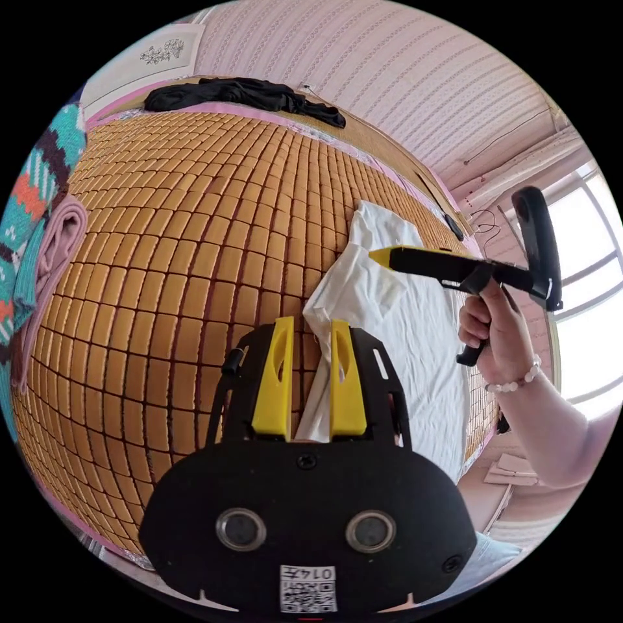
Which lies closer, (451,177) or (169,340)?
(169,340)

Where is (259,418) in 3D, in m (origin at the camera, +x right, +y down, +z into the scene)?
(-0.021, 0.039, 0.062)

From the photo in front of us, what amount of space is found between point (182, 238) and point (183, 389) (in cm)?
15.6

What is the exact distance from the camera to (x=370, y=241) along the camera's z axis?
11.85 inches

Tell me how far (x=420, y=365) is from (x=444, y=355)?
10.0 centimetres

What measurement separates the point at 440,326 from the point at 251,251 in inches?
15.32

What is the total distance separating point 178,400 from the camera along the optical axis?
12.2 centimetres

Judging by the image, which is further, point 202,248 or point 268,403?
point 202,248

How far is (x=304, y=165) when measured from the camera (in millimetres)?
301

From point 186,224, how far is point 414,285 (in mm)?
391

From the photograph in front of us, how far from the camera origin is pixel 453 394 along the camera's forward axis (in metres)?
0.298

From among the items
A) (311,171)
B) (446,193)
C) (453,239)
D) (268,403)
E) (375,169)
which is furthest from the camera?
(446,193)

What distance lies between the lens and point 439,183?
1.039 metres

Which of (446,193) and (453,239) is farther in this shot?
(446,193)

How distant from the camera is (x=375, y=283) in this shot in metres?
0.274

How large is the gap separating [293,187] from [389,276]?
0.740ft

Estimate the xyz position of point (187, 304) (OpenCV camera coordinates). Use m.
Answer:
(-0.120, -0.012, 0.149)

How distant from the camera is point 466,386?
0.328m

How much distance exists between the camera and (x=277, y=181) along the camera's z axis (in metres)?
0.246

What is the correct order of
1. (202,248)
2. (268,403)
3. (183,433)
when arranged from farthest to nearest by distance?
(202,248) > (183,433) > (268,403)

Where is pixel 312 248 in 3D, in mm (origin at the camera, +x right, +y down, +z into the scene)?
(-3, -94, 240)

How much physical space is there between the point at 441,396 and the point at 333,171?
1.734ft

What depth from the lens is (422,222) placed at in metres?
0.481
